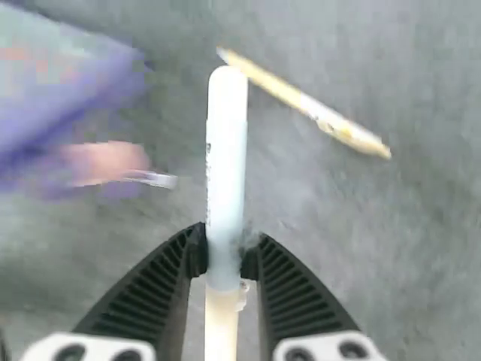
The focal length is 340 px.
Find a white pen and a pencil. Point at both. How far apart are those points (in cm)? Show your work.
White pen: pixel (226, 150), depth ≈ 12.0 cm
Pencil: pixel (308, 106), depth ≈ 25.7 cm
Offset in the image plane ≈ 7.1 cm
Depth offset = 25.7 - 12.0 = 13.7 cm
Distance = √(offset in the image plane² + depth offset²) = √(7.1² + 13.7²) = 15.4 cm
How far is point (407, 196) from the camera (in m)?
0.27
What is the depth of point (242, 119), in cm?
12.0
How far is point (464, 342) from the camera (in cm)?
26.9
